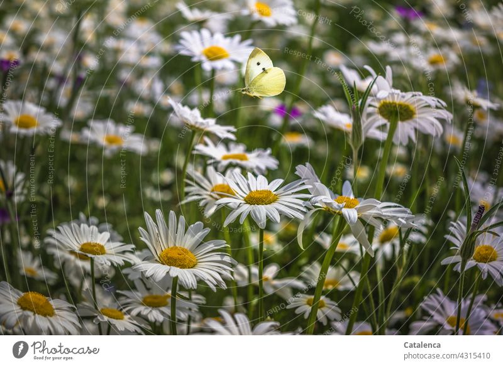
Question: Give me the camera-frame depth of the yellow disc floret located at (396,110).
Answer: 14.3in

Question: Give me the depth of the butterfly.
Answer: 14.7in

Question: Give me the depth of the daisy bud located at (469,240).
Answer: 13.4in

